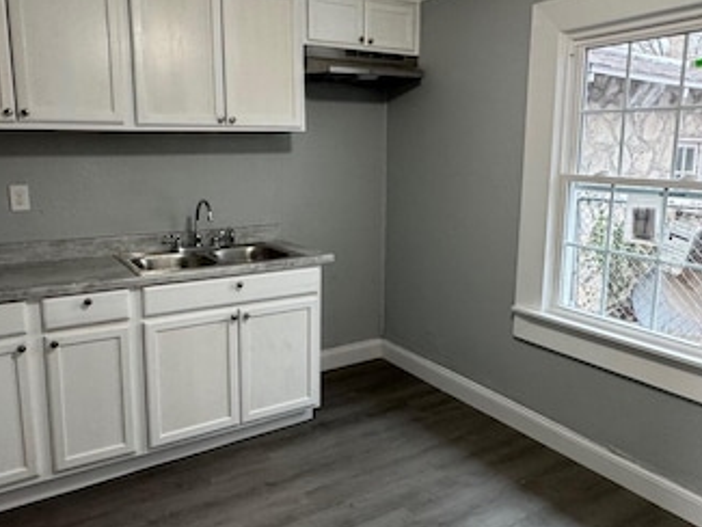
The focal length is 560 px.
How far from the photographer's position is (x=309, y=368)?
2.97 meters

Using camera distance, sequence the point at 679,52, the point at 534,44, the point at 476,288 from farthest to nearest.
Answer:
the point at 476,288 → the point at 534,44 → the point at 679,52

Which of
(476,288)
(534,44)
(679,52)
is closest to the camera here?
(679,52)

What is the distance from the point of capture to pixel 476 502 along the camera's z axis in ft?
7.86

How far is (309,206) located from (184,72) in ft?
3.83

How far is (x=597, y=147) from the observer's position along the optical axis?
2.54 metres

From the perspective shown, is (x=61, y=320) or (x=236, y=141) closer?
(x=61, y=320)

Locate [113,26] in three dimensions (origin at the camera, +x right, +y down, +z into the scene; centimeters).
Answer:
(-106, -106, 241)

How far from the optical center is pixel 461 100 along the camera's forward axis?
307 centimetres

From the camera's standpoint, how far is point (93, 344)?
2336mm

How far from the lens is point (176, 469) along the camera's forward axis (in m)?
2.62

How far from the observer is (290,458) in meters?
2.70

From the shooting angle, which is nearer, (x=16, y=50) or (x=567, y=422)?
(x=16, y=50)

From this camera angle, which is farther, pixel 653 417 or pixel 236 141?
pixel 236 141

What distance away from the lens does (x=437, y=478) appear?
2557mm

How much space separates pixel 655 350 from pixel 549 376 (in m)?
0.58

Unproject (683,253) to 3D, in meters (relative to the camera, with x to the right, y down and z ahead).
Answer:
(1.32, -0.05, 2.28)

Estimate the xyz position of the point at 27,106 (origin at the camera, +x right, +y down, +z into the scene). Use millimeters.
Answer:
(-1364, -664, 2280)

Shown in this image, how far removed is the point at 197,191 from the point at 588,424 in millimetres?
2282

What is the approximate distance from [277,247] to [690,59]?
209 centimetres

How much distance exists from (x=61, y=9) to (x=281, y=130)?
1.15 metres

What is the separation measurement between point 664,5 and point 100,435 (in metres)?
2.85

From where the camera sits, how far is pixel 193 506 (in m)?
2.34
